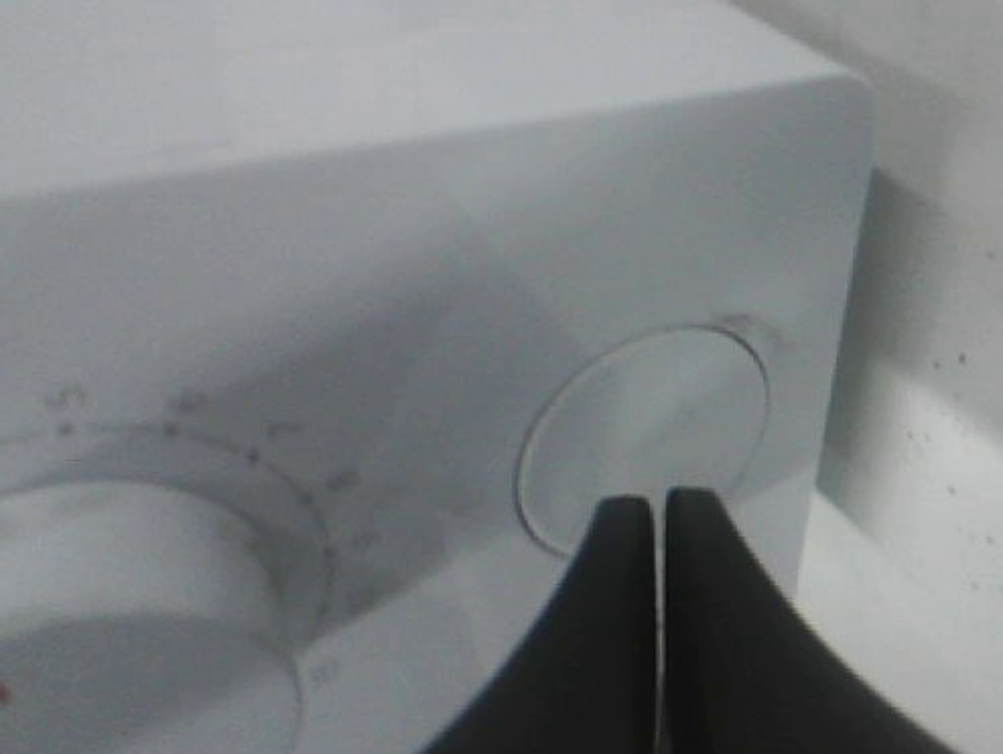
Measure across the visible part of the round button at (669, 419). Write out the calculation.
Physical size ≈ 3.3 cm
Endpoints: (516, 481), (763, 382)
Apparent size = √((763 − 516)² + (481 − 382)²) = 266 px
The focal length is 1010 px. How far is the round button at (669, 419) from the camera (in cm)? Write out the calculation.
Depth = focal length × physical size ÷ apparent size = 1010 × 3.3 ÷ 266 = 12.5 cm
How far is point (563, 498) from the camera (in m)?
0.119
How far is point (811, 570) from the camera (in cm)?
17.8
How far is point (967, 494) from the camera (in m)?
0.139
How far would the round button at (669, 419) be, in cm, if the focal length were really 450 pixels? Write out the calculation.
Depth = focal length × physical size ÷ apparent size = 450 × 3.3 ÷ 266 = 5.6 cm
